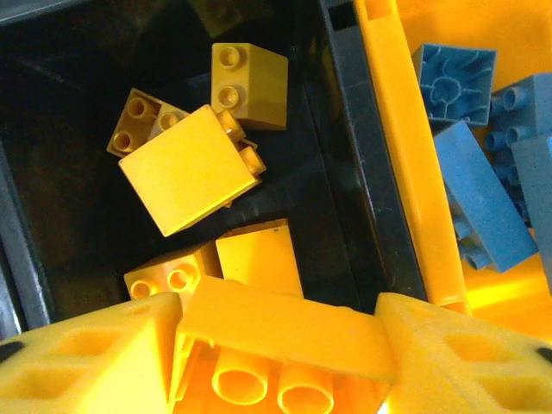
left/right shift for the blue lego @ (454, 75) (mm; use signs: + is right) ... 79
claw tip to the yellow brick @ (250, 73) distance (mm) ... 97
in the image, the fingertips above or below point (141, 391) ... above
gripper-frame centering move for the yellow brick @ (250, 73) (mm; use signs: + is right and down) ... (-13, -51)
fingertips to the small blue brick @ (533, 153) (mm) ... 106
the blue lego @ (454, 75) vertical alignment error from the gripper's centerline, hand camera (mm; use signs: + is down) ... -49
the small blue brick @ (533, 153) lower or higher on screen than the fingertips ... higher
